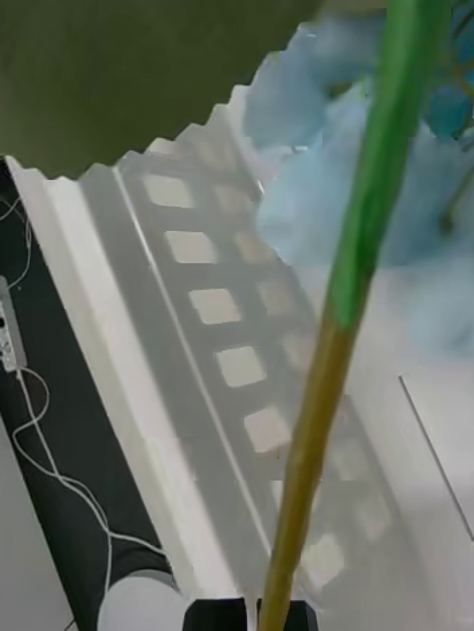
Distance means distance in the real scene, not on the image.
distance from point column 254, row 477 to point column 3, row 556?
1.692m

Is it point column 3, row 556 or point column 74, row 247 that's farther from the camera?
point column 3, row 556

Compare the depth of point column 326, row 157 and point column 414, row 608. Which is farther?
point column 414, row 608

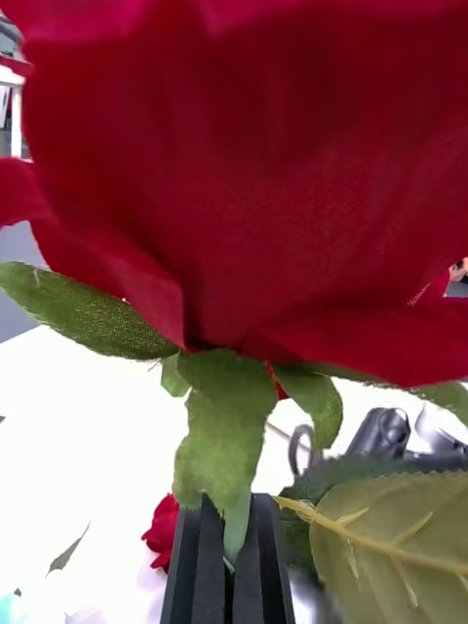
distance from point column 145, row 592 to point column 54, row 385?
0.304m

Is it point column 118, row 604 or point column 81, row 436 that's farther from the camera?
point column 81, row 436

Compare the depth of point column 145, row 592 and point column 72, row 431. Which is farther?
point column 72, row 431

